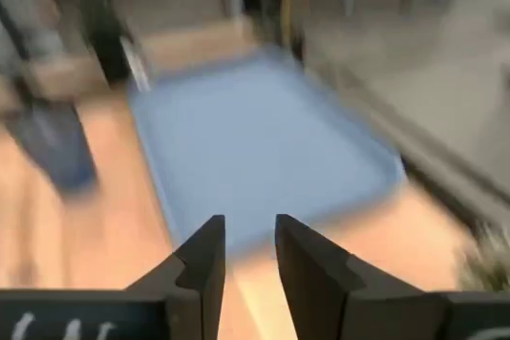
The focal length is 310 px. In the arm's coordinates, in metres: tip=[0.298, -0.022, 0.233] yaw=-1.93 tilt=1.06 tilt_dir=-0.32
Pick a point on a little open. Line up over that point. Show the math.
Little open: at (248, 243)
Where the gripper would land: below the picture
Offset right in the picture ~ 0.011 m
Offset up in the picture ~ 0.118 m
Picture right, in the arm's axes = (cos(yaw), sin(yaw)) = (cos(-1.93), sin(-1.93)) = (-0.352, -0.936)
Picture up, in the arm's axes = (-sin(yaw), cos(yaw)) = (0.936, -0.352)
Move = offset right * picture right + offset up * picture up = 0.011 * (-0.352, -0.936) + 0.118 * (0.936, -0.352) = (0.107, -0.052) m
Goal = tip + move = (0.298, -0.022) + (0.107, -0.052) = (0.405, -0.074) m
Distance to move = sqrt(0.107**2 + (-0.052)**2) = 0.119 m
Lined up before moving (within 0.02 m)? 0.119 >= 0.02, so no
